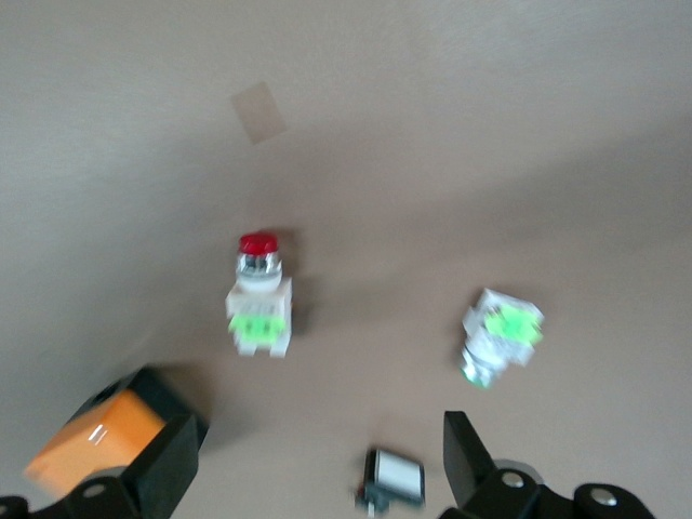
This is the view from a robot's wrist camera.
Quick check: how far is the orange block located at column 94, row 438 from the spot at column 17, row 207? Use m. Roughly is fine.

roughly 0.16m

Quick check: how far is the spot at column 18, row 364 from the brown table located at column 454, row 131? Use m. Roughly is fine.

roughly 0.36m

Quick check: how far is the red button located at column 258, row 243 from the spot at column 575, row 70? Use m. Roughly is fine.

roughly 0.20m

